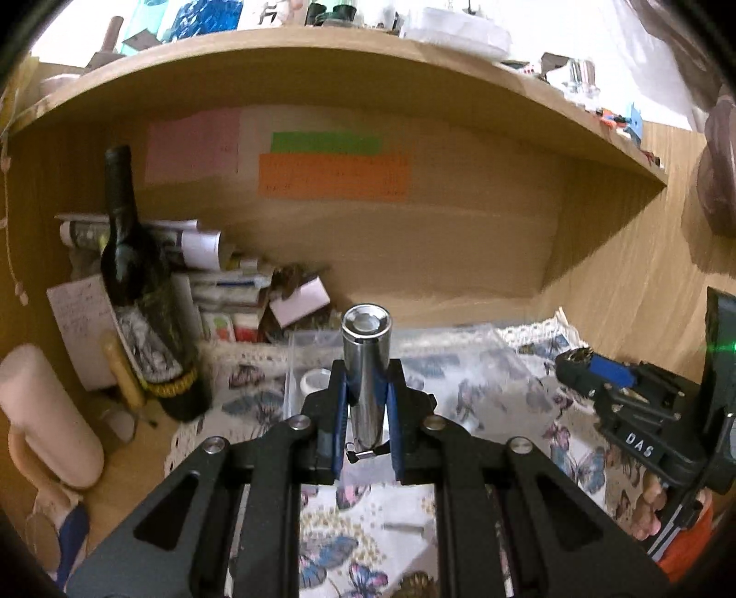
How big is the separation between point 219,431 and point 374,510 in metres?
0.178

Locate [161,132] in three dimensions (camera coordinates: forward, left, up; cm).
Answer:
(25.8, 28.2, 22.4)

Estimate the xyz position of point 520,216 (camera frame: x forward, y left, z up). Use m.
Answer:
(0.429, -0.265, 0.139)

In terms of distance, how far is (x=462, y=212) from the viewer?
410 millimetres

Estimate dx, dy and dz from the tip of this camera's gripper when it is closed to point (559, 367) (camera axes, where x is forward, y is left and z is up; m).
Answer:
(0.044, -0.145, -0.019)

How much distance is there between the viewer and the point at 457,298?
1.598 feet

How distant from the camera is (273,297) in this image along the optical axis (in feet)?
1.101

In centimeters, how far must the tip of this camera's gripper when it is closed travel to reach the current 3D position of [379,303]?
33.0

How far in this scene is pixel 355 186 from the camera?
363 millimetres

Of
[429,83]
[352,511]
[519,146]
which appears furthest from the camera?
[519,146]

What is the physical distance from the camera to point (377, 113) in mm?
316

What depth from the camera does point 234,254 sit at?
0.348 meters

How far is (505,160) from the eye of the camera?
0.375 meters

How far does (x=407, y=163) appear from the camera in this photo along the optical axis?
0.359m

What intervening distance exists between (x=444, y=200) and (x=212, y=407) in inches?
16.41

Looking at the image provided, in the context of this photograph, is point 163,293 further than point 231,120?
No

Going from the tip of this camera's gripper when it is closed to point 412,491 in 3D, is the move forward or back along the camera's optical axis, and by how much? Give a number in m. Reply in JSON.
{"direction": "forward", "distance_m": 0.089}

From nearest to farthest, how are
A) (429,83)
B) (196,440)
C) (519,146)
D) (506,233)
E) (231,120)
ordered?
(429,83), (196,440), (231,120), (519,146), (506,233)

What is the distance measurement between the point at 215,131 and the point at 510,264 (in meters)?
0.526

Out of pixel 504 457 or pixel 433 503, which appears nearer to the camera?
pixel 504 457

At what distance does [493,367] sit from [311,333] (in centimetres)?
27.3

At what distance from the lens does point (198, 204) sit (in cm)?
32.5

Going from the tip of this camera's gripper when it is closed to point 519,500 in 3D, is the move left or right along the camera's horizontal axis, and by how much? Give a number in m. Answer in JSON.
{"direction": "right", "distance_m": 0.036}

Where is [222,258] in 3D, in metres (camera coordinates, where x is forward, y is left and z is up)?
(0.320, 0.184, 0.048)

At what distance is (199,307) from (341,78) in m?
0.262

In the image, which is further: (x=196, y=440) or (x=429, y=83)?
(x=196, y=440)

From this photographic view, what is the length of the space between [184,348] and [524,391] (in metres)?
0.432
